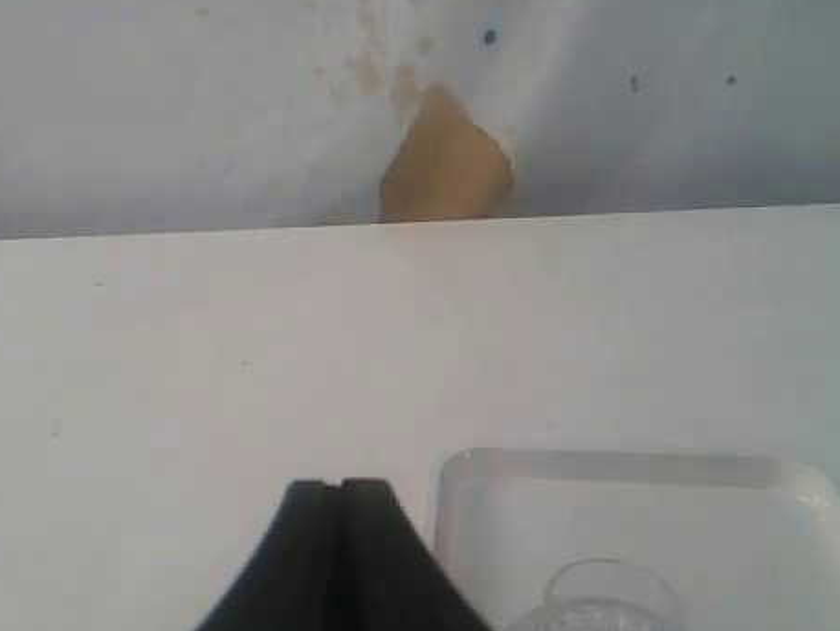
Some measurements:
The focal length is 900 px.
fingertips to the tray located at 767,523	33.7 cm.
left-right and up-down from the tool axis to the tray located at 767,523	Right by 18.8 cm and down by 15.9 cm.
